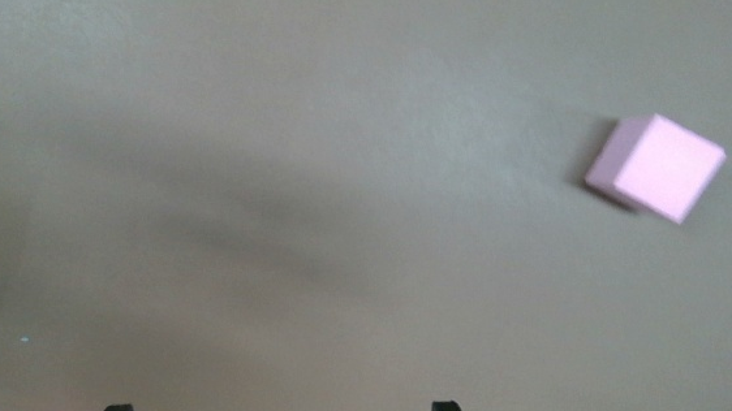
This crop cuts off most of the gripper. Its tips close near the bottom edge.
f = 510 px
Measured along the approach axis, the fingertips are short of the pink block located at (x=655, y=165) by 232 mm.
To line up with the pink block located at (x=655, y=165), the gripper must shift right.
